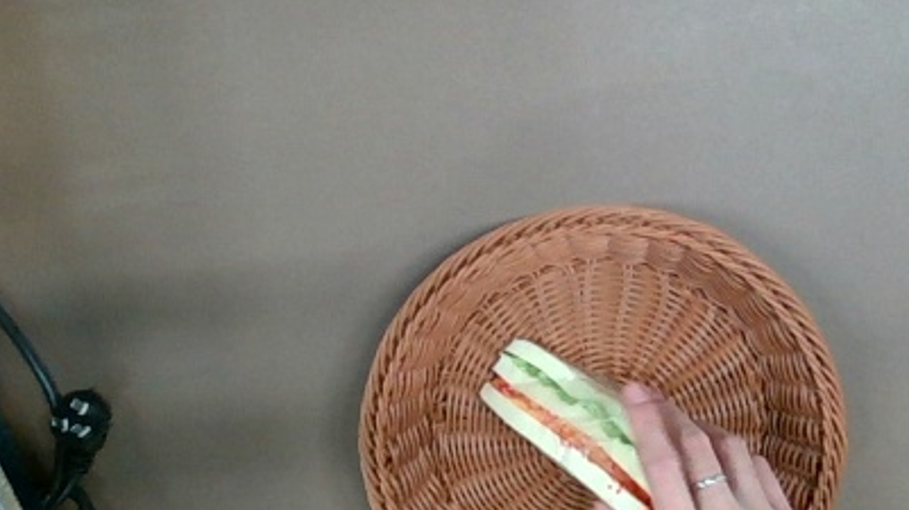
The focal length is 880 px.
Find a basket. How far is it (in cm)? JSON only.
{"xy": [642, 293], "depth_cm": 55.7}
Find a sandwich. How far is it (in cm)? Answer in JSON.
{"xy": [545, 400], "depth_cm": 52.0}
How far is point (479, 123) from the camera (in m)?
0.551
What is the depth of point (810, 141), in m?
0.547
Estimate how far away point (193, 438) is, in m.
0.598
